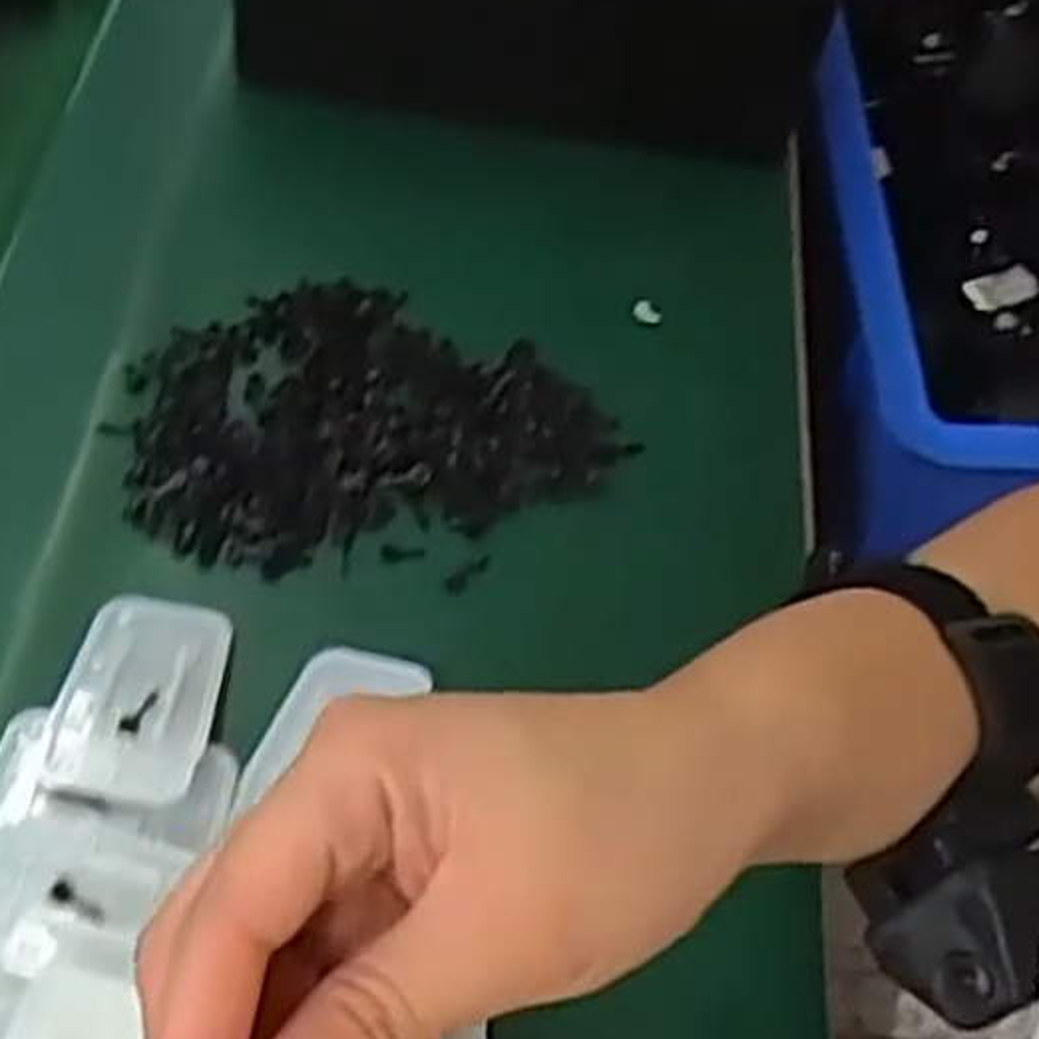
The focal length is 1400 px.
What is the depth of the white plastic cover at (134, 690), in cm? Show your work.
Edges: (157, 599), (111, 806)
Real span ≈ 6.5 cm
Span in the image = √((157 - 111)² + (806 - 599)²) = 212 px
Distance from the camera = focal length × real span / span in the image = 1400 × 6.5 / 212 = 42.9 cm
